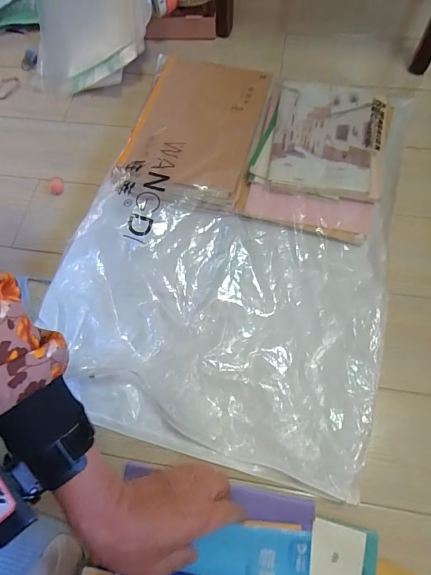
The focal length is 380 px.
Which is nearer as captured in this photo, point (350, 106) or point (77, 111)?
point (350, 106)

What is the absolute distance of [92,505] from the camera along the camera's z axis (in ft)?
0.962

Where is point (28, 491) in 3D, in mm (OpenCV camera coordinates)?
(-145, 158, 295)

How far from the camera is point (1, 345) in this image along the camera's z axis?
0.912ft

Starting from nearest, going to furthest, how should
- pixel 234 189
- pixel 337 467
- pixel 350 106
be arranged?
1. pixel 337 467
2. pixel 234 189
3. pixel 350 106

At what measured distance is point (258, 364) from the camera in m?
0.487

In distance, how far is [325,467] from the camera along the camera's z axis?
0.424 m

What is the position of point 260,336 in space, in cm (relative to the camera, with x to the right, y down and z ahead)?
(5.9, 6.4, 50.0)

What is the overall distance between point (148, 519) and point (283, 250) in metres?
0.367

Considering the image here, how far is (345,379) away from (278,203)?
267 millimetres

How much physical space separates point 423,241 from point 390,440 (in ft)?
0.927

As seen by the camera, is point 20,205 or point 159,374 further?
point 20,205

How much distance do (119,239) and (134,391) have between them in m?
0.200

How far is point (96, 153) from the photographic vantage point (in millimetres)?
644

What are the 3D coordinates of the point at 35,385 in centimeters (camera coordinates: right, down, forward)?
(-13.4, 7.3, 28.3)

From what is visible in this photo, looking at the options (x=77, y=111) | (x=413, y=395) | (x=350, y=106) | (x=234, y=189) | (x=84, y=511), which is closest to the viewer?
(x=84, y=511)

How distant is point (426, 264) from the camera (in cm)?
53.9

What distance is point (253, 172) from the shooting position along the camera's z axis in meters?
0.574

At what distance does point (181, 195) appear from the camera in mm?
553

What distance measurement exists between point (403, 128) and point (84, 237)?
1.740 ft

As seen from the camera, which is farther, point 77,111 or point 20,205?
point 77,111

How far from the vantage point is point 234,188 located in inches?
21.64

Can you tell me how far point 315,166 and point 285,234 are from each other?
0.367ft
